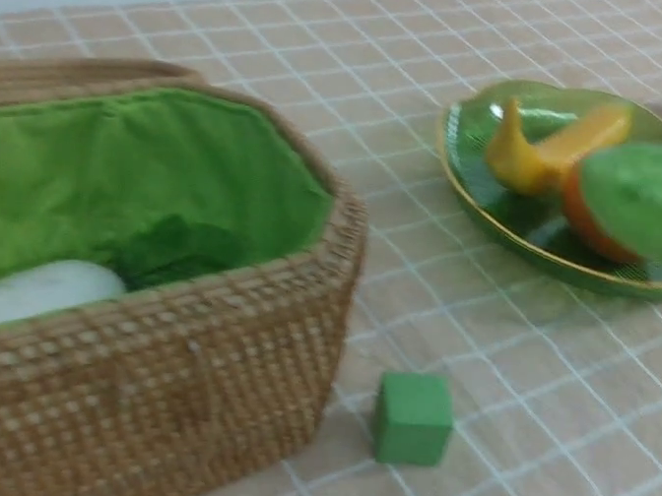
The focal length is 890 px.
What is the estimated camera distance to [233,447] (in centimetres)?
42.5

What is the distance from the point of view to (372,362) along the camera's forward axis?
539 mm

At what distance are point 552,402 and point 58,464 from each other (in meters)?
0.295

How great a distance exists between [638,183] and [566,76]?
535 millimetres

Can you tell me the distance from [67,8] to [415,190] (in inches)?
13.51

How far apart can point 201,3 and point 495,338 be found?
0.470 meters

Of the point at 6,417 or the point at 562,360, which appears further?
the point at 562,360

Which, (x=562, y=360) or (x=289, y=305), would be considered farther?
(x=562, y=360)

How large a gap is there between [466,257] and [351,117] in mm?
189

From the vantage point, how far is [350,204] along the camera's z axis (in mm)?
427

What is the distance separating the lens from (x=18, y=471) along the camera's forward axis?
0.356 m

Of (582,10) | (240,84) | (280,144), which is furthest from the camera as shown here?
(582,10)

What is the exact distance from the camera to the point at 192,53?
0.797 meters

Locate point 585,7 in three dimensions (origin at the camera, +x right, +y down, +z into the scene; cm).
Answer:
(31.3, -29.9, 107.9)

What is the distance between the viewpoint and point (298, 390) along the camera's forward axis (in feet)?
1.389

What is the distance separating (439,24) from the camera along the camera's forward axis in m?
0.953

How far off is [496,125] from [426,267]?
0.162 meters

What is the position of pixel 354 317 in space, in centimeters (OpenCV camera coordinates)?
(1.5, 4.4, 56.8)

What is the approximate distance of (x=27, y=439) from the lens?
1.143 ft

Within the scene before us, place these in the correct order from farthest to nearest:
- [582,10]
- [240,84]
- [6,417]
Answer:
1. [582,10]
2. [240,84]
3. [6,417]

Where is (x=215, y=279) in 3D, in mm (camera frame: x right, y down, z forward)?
(-47, 13, 373)

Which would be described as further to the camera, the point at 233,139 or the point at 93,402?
the point at 233,139

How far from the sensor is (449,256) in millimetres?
636
